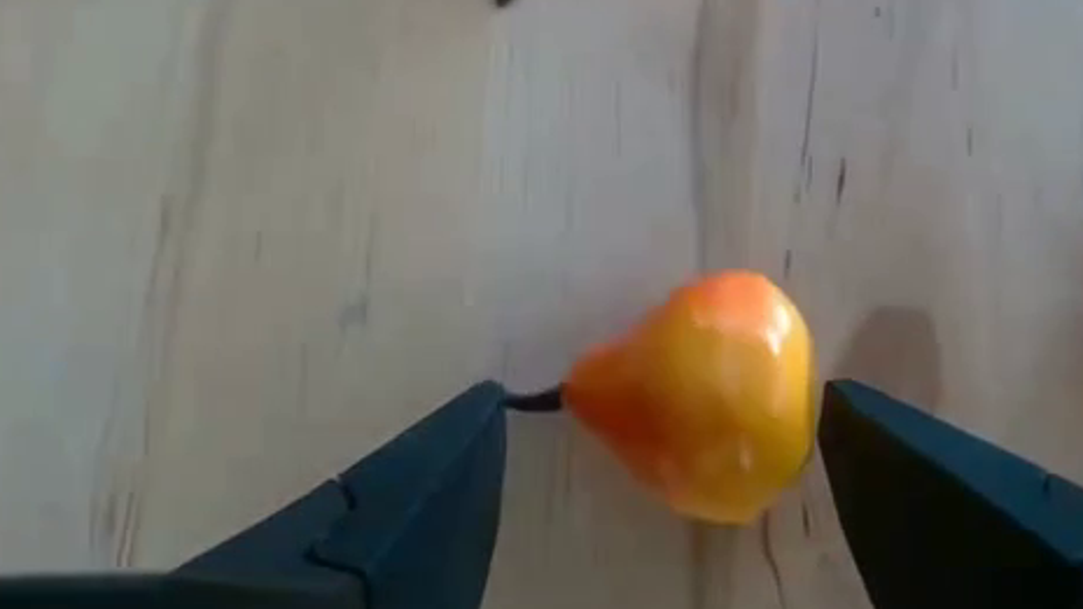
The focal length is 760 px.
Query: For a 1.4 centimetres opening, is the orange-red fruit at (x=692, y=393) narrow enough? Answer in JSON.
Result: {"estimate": false}
